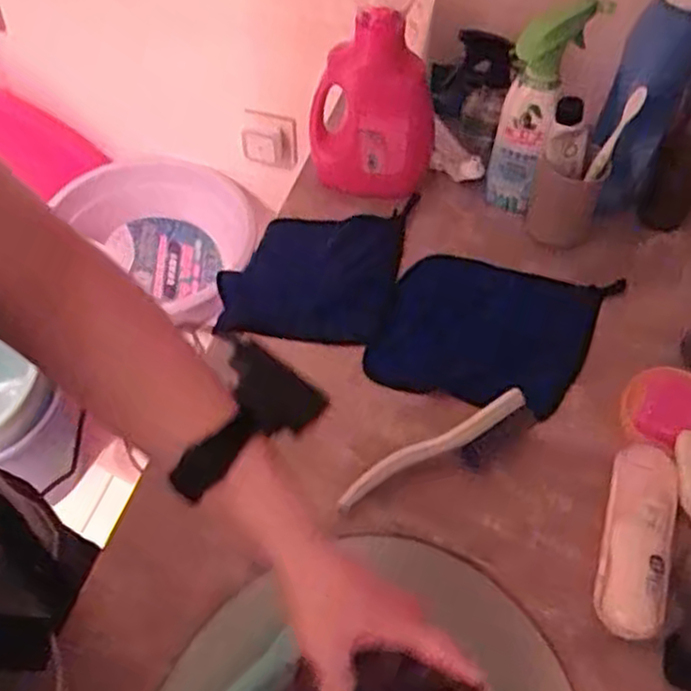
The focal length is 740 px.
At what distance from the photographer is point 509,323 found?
772 mm

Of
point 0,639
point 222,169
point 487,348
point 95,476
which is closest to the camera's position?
point 0,639

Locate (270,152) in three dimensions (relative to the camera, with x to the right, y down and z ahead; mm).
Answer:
(-123, -319, 1218)

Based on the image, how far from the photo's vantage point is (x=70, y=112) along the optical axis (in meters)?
1.313

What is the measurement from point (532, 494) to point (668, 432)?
0.479 feet

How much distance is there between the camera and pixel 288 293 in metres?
0.791

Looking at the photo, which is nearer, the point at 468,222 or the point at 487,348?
the point at 487,348

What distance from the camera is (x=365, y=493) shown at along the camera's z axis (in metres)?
0.647

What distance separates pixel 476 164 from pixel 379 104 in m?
0.171

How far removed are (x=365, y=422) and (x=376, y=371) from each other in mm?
66

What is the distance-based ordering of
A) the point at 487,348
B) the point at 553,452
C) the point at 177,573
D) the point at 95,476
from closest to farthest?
the point at 177,573
the point at 553,452
the point at 487,348
the point at 95,476

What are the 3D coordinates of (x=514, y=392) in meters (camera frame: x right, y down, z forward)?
(0.156, 0.044, 0.679)

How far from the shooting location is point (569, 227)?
83.2cm

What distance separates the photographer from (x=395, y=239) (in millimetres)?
848

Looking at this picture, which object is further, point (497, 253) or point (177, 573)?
point (497, 253)

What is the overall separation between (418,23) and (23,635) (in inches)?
31.42

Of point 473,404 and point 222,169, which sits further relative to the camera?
point 222,169

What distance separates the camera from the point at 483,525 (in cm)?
64.4

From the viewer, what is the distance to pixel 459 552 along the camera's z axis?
0.639m

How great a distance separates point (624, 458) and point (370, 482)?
0.761 ft

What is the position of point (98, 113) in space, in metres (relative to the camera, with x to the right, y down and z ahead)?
(-0.440, -0.413, 1.310)

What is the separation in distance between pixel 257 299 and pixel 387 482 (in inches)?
10.11

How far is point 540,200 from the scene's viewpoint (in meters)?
0.837
